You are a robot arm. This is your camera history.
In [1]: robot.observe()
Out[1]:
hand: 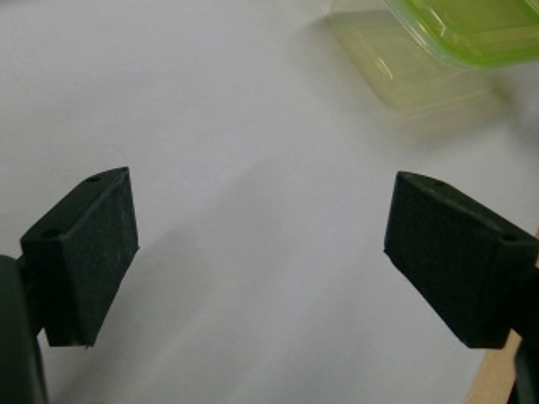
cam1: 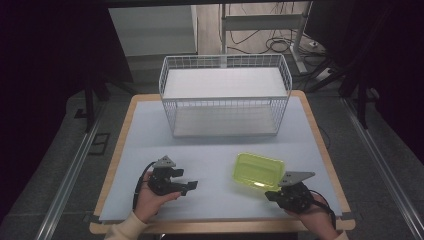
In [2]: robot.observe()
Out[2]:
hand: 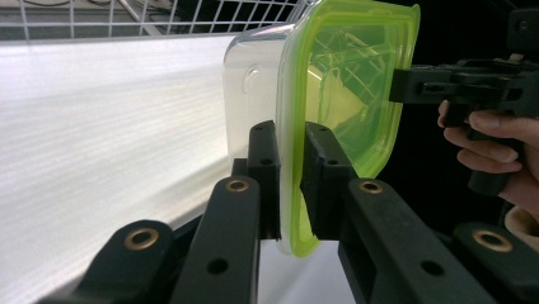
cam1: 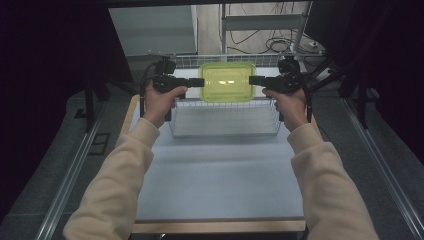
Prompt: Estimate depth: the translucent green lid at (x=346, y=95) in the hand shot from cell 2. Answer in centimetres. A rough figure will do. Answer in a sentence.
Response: The translucent green lid at (x=346, y=95) in the hand shot from cell 2 sits about 20 centimeters away.

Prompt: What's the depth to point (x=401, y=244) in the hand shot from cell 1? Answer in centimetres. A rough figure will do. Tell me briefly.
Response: Roughly 10 centimeters from the viewpoint.

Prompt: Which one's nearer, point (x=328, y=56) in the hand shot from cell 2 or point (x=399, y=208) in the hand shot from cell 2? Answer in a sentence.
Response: Point (x=399, y=208) in the hand shot from cell 2 is the nearer one.

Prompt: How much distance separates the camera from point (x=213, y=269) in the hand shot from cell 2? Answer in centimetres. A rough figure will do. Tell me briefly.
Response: Depth: 5 centimeters.

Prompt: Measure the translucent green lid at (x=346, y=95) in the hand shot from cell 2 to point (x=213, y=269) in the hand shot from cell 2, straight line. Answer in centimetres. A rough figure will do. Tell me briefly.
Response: 17 centimeters

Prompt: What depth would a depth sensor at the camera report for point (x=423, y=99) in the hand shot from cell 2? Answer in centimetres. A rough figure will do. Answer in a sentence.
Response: Point (x=423, y=99) in the hand shot from cell 2 sits about 21 centimeters away.

